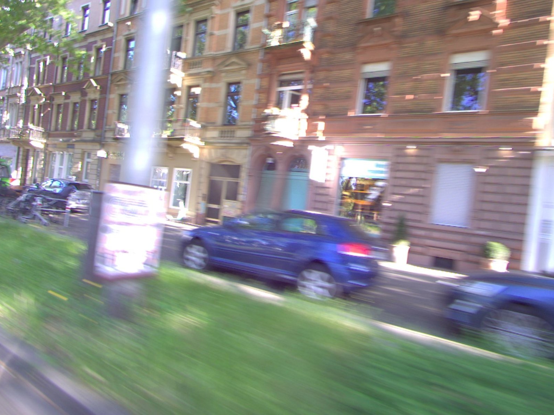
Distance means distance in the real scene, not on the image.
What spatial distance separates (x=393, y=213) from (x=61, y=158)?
85.1 feet

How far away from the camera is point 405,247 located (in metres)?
11.7

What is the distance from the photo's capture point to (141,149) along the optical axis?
3.55 metres

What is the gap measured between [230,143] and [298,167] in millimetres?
3806

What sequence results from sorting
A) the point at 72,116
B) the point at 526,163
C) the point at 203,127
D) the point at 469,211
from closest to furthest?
the point at 526,163, the point at 469,211, the point at 203,127, the point at 72,116

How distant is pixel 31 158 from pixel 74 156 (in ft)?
23.9

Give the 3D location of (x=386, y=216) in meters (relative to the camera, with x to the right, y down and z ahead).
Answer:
(4.14, 0.32, 12.75)

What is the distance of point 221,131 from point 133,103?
14776 millimetres

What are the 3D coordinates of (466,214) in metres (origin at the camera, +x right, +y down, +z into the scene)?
(6.51, 0.25, 11.43)

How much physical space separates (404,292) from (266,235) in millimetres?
3561

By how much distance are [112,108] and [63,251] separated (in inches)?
802

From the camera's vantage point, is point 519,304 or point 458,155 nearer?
point 519,304

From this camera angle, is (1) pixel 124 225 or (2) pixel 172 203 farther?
(2) pixel 172 203

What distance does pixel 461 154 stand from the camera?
11447 millimetres

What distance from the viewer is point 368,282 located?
5.17 meters

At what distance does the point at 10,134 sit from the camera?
103 feet

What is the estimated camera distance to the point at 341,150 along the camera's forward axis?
550 inches

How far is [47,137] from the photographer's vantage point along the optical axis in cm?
2803

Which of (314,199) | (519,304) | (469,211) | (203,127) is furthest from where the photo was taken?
(203,127)

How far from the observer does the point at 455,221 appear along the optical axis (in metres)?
11.6

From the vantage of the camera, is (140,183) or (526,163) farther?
(526,163)

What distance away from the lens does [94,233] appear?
3.54 m

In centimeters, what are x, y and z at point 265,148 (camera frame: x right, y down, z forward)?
(-53, -259, 1586)
